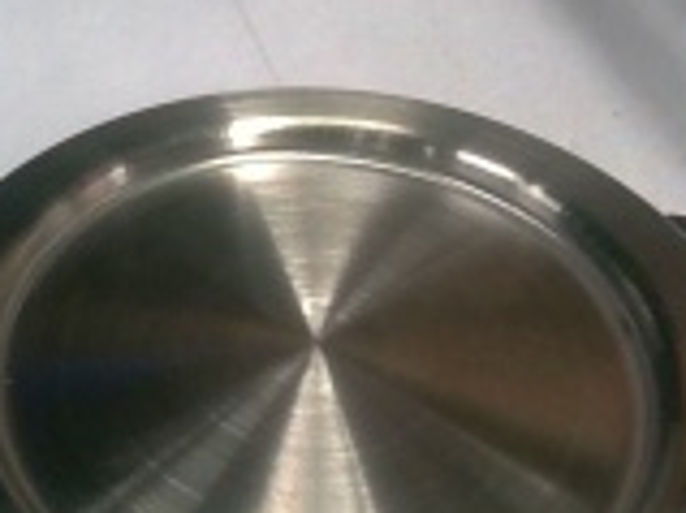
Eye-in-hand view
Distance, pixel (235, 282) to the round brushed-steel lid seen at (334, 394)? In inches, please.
0.5in
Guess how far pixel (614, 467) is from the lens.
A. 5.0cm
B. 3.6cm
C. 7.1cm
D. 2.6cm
C
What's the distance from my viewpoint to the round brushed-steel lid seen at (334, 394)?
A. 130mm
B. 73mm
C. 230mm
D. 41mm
B
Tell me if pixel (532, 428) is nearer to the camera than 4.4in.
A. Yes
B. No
A
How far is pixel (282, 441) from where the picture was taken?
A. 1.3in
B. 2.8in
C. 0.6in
B
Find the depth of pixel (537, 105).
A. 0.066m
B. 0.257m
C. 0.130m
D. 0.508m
C
